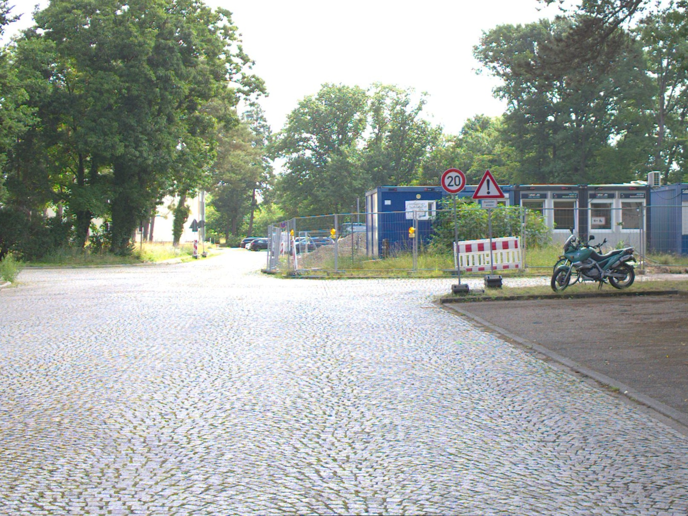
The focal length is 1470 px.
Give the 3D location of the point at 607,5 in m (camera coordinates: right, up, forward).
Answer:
(6.07, 5.78, 33.83)

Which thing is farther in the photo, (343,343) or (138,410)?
(343,343)

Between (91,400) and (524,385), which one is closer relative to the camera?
(91,400)

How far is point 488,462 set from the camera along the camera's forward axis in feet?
33.6

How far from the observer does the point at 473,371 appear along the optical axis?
56.1 feet

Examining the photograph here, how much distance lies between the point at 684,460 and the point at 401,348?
9.85 metres

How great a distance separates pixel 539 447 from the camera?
1104 centimetres

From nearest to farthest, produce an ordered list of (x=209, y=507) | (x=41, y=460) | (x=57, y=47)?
(x=209, y=507), (x=41, y=460), (x=57, y=47)

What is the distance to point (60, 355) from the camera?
17.9 metres

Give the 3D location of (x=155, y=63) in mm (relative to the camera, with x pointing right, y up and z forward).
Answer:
(-10140, 10367, 79111)

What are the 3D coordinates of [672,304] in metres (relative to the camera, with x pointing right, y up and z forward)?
(6.71, -0.94, 29.99)

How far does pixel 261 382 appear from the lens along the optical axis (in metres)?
15.5

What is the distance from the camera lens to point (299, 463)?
9.94 m

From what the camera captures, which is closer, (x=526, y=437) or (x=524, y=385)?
(x=526, y=437)

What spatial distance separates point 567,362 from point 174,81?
2495 inches

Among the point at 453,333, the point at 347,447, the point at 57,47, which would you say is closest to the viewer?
the point at 347,447

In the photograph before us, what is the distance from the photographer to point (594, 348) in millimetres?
20146

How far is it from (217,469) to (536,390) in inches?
244

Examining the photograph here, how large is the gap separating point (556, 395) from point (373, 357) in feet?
14.5

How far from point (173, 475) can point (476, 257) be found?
1422 inches

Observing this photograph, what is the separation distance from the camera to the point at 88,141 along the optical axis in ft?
261

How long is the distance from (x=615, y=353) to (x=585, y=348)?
105 centimetres

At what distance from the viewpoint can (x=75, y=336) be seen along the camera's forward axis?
70.5ft
